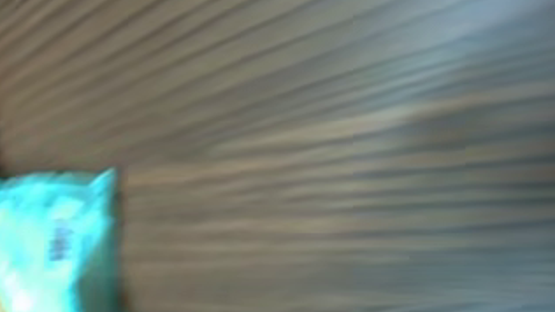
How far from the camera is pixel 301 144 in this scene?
21.2 centimetres

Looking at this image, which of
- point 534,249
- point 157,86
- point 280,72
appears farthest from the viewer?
point 157,86

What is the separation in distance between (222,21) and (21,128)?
12.7cm

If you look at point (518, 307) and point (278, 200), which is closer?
point (518, 307)

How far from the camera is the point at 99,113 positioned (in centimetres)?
25.0

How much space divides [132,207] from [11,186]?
0.067 metres

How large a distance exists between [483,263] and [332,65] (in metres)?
0.084

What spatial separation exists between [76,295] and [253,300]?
8.1cm

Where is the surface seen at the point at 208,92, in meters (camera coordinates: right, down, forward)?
(-0.027, -0.025, 0.224)

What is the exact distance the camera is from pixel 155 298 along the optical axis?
26.5 centimetres

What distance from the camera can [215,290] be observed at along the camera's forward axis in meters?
0.248

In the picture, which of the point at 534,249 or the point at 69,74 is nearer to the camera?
the point at 534,249

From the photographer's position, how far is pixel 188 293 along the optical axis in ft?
0.836

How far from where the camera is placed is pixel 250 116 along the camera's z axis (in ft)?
0.717

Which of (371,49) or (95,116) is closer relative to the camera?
(371,49)

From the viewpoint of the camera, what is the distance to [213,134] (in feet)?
0.746

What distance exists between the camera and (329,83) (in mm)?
202

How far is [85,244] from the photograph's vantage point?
0.247 m

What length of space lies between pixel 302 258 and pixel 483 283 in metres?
0.066

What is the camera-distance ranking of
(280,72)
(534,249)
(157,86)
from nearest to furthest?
(534,249), (280,72), (157,86)

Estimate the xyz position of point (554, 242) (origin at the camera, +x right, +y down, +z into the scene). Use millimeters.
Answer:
(87, 28, 183)

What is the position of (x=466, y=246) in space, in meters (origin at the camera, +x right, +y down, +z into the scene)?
(0.063, 0.031, 0.196)
